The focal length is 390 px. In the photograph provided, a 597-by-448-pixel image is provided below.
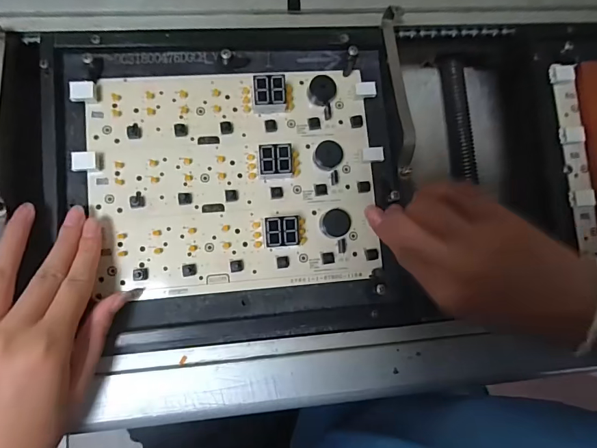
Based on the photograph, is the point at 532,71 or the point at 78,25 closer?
the point at 78,25

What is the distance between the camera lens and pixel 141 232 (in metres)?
0.281

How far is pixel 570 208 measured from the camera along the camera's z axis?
1.092 feet

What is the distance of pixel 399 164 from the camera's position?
0.304 metres

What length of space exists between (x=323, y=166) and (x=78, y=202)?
18.4 cm

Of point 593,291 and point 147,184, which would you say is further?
point 147,184

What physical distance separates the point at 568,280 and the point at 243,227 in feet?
0.667

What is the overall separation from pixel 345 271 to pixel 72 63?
10.34 inches

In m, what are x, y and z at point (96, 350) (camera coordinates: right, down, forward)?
(-0.125, 0.078, 0.239)

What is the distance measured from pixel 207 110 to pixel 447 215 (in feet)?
0.620

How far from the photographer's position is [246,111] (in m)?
0.302

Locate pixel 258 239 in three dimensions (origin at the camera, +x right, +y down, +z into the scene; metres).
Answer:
(-0.030, 0.012, 0.294)

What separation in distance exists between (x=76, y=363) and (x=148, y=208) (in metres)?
0.111

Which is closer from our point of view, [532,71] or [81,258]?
[81,258]

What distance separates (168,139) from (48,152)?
0.274 ft

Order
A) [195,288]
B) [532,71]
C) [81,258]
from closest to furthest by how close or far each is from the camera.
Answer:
1. [81,258]
2. [195,288]
3. [532,71]

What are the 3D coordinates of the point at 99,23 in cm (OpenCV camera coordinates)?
(-15.5, -15.6, 29.3)

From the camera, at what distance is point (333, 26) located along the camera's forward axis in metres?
0.315

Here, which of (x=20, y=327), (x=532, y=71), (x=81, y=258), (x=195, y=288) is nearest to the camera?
(x=20, y=327)

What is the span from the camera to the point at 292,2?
30.5 centimetres

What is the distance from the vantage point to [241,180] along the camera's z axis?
29.7 centimetres

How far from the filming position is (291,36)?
312mm

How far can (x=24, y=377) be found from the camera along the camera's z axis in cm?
19.9
